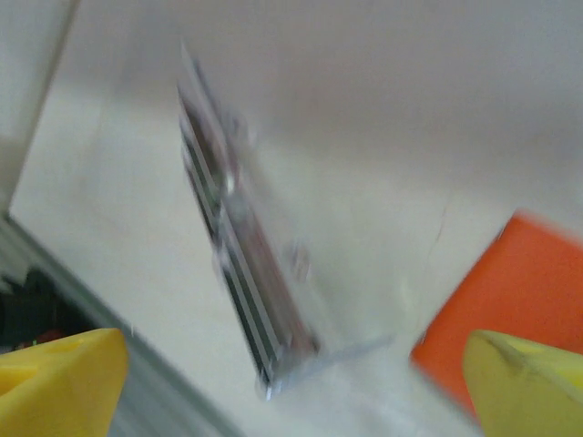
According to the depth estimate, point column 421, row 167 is 0.24 meters from the camera.
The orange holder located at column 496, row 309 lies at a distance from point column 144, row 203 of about 0.35 meters.
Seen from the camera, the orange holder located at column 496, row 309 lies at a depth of 0.18 meters.
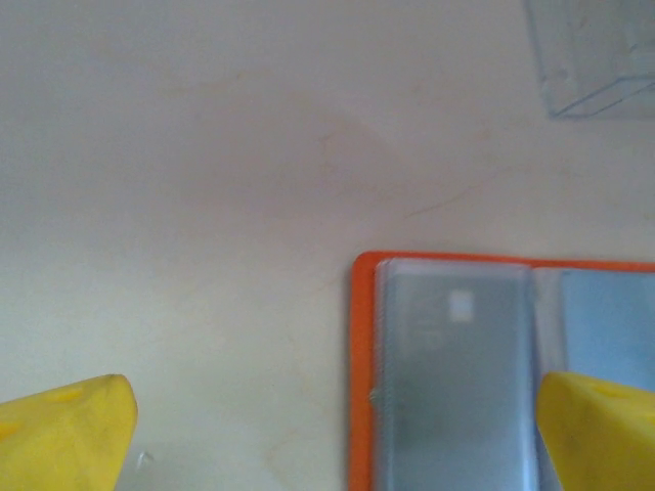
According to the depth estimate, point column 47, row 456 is 0.07 meters from the camera.
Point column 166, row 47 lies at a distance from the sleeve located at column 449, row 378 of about 0.16 meters.
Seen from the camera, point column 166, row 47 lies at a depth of 0.15 meters.
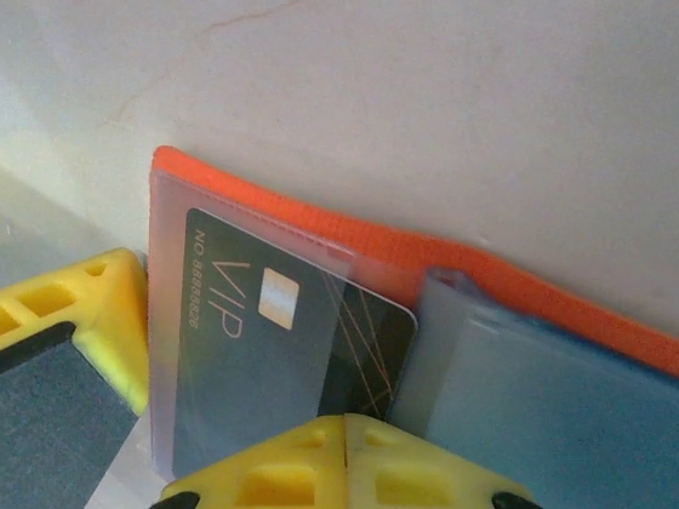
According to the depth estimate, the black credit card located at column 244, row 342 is 0.11 meters from the camera.
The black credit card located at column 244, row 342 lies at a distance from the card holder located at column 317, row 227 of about 0.03 meters.
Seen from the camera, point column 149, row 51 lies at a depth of 0.11 meters.
